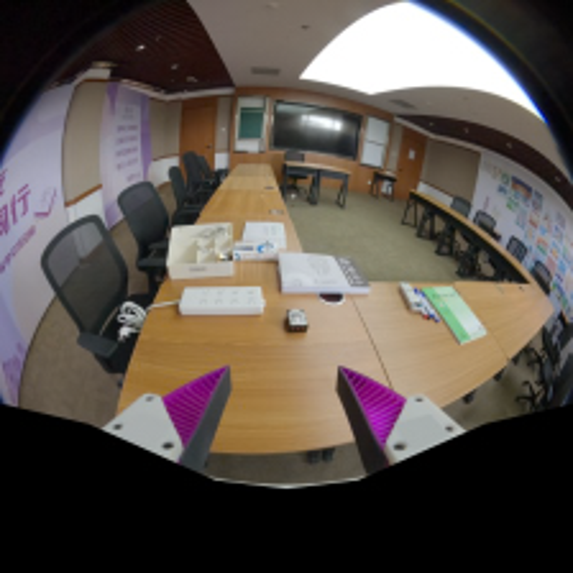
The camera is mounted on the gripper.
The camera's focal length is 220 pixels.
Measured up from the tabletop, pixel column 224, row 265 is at forty millimetres.
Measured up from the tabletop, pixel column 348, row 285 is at twenty-six millimetres.
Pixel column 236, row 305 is twenty-eight millimetres above the tabletop.
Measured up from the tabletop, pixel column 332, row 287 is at twenty-one millimetres.
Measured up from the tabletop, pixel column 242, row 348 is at zero millimetres.
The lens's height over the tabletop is four hundred twelve millimetres.
